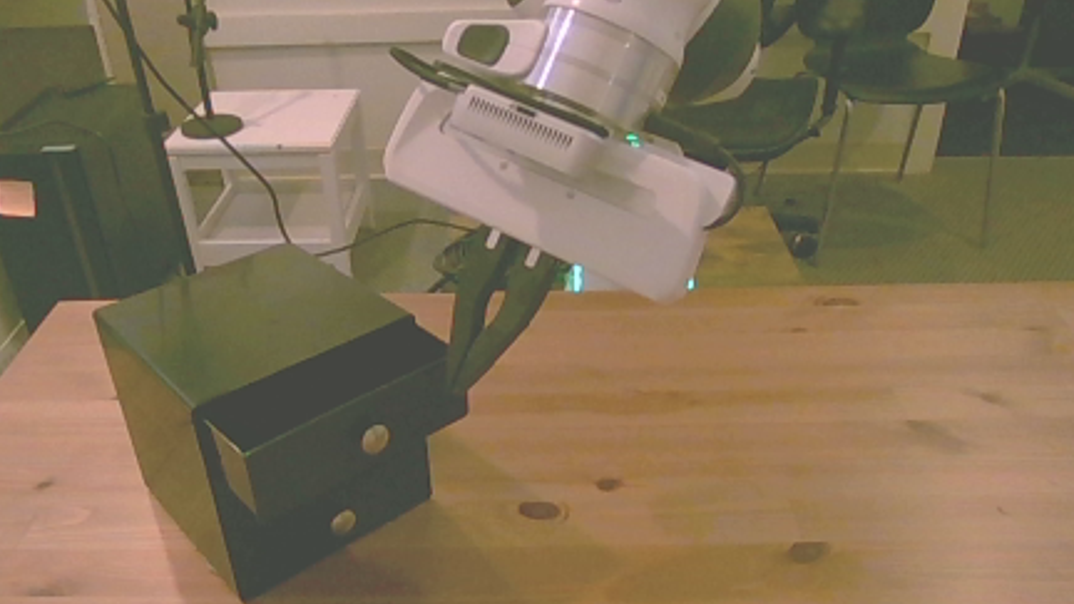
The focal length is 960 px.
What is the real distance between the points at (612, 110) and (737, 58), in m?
0.153
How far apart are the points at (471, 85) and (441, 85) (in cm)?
2.1
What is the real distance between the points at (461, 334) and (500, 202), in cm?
8.1
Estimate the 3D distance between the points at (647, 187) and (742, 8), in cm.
17.6
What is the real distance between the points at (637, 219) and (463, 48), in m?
0.142
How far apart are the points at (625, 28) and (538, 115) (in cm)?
6.5
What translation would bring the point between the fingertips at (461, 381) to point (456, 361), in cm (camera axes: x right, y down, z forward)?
-0.3, -1.2, -1.1
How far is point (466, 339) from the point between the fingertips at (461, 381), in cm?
2.9
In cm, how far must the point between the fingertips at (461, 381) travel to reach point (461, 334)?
3.1
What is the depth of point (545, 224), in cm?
54.8
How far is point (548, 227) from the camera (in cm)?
54.8
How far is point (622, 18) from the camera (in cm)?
51.2
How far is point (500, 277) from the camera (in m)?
0.573
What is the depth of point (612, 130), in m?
0.541
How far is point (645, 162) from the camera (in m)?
0.528
